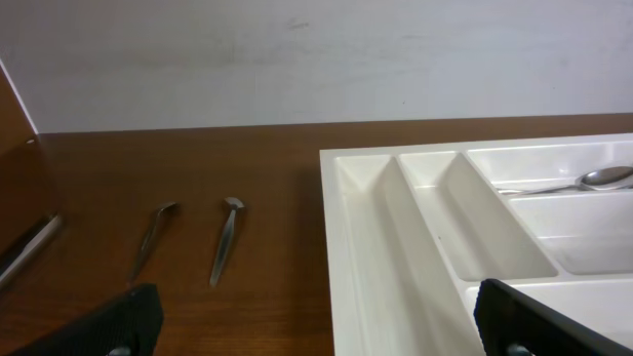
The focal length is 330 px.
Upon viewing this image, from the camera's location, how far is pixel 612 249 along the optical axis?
321 mm

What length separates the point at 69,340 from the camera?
63 millimetres

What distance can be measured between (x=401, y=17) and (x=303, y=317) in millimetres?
479

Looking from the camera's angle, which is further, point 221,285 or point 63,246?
point 63,246

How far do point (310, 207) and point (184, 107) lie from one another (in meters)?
0.353

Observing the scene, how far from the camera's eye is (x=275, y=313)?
0.283 m

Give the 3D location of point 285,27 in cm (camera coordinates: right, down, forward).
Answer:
(-5.0, -24.6, 54.5)

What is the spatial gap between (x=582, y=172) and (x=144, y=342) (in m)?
0.513

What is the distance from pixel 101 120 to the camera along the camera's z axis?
0.627 m

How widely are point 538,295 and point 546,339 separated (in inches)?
8.69

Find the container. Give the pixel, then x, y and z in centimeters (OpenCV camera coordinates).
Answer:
(423,232), at (9.9, 5.0, 30.6)

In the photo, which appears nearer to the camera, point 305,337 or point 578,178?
point 305,337

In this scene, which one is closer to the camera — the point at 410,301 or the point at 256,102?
the point at 410,301

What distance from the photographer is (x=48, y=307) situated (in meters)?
0.298

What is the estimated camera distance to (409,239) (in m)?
0.343

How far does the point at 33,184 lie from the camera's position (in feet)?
1.590

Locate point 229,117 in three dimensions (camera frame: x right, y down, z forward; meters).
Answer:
(-0.161, -0.112, 0.620)

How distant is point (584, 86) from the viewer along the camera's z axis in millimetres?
582
